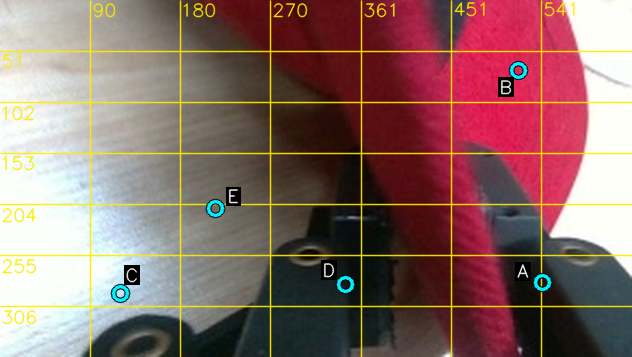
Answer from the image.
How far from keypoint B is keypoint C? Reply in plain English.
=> The vector from keypoint C to keypoint B has a length of 5.4 inches.
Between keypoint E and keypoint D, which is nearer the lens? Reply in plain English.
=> Between keypoint E and keypoint D, the nearer to the camera turns out to be keypoint D.
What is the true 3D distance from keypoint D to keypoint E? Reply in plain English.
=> In the real scene, keypoint D and keypoint E are separated by 3.0 inches, point to point.
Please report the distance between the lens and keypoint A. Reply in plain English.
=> From the lens, keypoint A is about 2.7 inches away.
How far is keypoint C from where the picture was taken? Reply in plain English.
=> In this image, the depth of keypoint C is roughly 4.9 inches.
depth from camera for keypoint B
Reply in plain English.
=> The distance between the lens and keypoint B is 6.0 inches.
